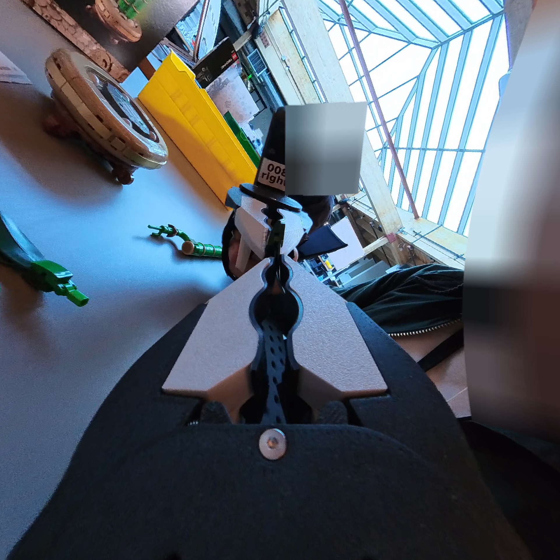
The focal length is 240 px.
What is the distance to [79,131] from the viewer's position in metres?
0.20

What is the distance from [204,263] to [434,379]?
0.30 meters

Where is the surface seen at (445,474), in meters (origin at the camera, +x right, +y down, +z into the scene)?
(0.034, 0.040, 0.049)

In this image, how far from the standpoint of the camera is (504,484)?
17.8 centimetres

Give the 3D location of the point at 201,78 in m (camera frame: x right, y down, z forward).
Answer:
(-0.350, -0.891, 1.047)

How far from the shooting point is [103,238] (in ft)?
0.60

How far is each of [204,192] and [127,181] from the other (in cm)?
25.4

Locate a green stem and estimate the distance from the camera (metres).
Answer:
(187, 242), 0.273 metres

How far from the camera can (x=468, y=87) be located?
179.08 inches

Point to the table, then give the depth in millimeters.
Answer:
(90, 348), 132 millimeters

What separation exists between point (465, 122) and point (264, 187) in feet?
21.62

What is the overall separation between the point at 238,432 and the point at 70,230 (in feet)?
0.62

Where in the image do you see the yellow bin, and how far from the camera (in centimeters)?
(193, 121), 46.3 centimeters

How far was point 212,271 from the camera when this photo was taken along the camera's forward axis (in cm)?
31.7

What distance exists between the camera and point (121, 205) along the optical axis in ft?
0.74

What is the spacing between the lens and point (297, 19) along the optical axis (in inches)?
177.06

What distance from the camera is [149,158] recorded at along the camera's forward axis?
0.742ft

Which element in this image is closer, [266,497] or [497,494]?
[266,497]

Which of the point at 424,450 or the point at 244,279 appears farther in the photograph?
the point at 244,279
